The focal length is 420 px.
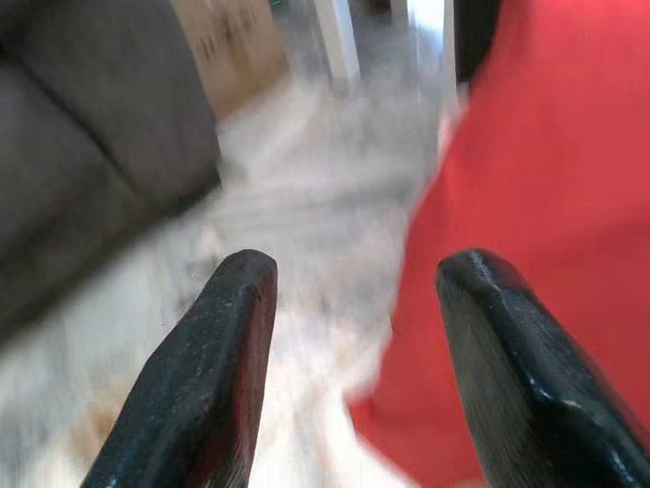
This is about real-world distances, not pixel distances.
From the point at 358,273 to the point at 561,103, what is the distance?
0.47 m

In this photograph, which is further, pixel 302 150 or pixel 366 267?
pixel 302 150

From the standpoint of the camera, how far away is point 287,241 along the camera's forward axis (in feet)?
2.50

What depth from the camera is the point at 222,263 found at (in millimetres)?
93

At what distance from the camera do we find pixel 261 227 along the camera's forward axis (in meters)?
0.79

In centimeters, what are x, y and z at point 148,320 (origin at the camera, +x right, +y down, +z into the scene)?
(-33.1, 13.9, 74.6)

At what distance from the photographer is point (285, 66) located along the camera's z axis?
99.1 cm

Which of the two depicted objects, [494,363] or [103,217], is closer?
[494,363]

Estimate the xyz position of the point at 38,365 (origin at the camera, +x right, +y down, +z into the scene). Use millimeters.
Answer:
(-540, 223, 753)

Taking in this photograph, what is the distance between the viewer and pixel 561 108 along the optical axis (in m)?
0.26

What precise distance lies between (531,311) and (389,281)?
0.61 meters

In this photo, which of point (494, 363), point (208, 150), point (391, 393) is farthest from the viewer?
point (208, 150)

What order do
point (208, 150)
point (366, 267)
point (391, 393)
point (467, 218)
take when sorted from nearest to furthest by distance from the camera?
point (467, 218)
point (391, 393)
point (366, 267)
point (208, 150)

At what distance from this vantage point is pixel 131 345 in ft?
2.39

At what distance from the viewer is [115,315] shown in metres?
0.77

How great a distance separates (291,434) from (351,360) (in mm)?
135

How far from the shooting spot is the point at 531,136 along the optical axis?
270mm

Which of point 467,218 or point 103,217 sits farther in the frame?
point 103,217

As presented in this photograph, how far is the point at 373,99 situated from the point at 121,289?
25.92 inches

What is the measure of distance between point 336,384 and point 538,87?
0.48 m

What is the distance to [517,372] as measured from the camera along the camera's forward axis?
0.204 feet

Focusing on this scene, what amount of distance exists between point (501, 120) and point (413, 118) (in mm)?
599

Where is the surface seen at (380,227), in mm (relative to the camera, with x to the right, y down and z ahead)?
(91, -31, 737)
